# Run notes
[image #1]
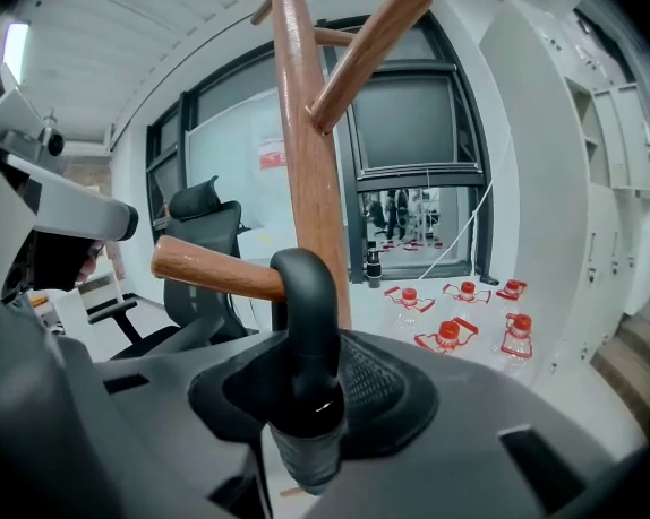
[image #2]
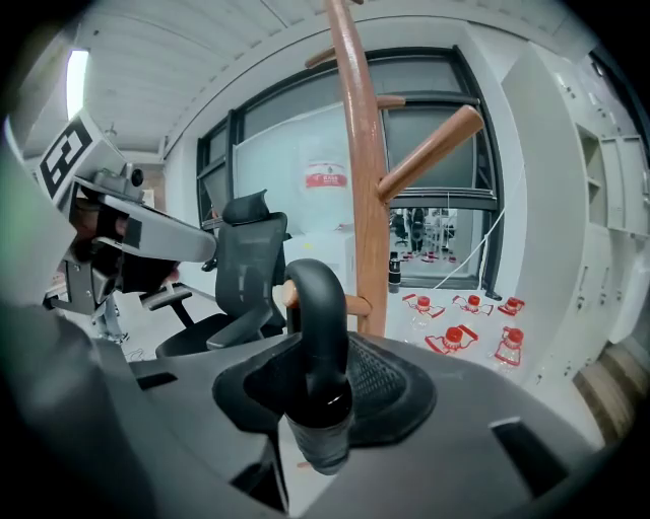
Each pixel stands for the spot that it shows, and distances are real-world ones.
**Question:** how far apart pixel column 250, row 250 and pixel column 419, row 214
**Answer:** approximately 1443 millimeters

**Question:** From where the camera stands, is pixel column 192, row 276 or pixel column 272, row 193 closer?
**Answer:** pixel column 272, row 193

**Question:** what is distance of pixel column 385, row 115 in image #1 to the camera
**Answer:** approximately 981 millimeters

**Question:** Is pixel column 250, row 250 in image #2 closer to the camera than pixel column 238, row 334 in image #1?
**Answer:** no

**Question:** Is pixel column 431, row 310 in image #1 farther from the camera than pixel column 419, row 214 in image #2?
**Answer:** no

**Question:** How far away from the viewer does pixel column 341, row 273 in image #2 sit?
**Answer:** approximately 644 millimeters

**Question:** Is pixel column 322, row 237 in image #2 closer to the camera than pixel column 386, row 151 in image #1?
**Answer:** yes

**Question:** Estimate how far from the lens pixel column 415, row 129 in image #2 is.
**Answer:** approximately 926 millimeters

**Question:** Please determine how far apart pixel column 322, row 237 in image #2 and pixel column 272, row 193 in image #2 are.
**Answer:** approximately 1150 millimeters

